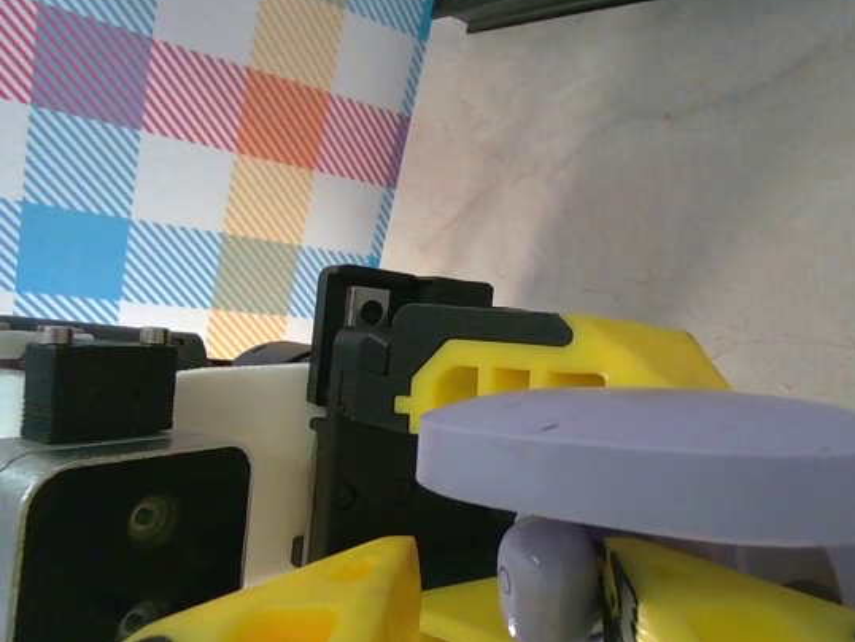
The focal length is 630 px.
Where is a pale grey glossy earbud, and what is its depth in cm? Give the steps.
Pixel: (549, 577)
Edge pixels: (499, 587), (598, 587)
Apparent size = 598 - 499 = 99 px
True size: about 1.4 cm
Depth = focal length * true size / apparent size = 630 * 1.4 / 99 = 8.9 cm
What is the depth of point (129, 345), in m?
0.109
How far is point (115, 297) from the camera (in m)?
0.639
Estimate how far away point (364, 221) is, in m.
0.761
